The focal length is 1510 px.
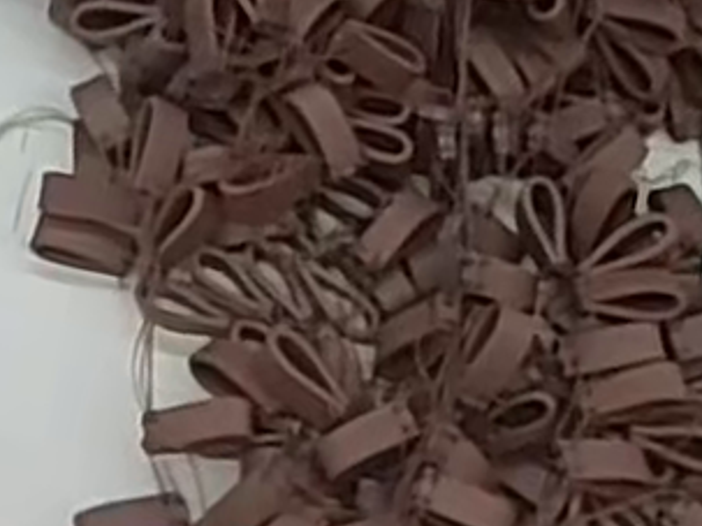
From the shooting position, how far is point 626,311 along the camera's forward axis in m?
0.331

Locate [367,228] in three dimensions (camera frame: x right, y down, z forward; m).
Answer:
(0.004, -0.008, 0.352)

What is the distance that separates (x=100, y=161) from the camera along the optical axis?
0.358 m

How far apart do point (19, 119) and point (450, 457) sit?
0.448 ft

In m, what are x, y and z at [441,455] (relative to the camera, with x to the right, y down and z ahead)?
(0.019, 0.040, 0.318)

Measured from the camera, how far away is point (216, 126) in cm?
35.4

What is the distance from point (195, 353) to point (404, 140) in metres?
0.069

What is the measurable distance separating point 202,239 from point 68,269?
33mm

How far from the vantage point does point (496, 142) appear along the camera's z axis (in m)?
0.352

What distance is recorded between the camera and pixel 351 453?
0.323 metres

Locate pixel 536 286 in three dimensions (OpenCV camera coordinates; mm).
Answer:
(42, 5, 347)

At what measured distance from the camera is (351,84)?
0.355m

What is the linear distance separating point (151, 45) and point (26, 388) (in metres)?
0.083

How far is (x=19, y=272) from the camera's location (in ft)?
1.156

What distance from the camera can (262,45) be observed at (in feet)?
1.131

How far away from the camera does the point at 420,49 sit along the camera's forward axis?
0.356 meters

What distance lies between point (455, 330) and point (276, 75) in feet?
0.237

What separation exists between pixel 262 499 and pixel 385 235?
6.8 cm
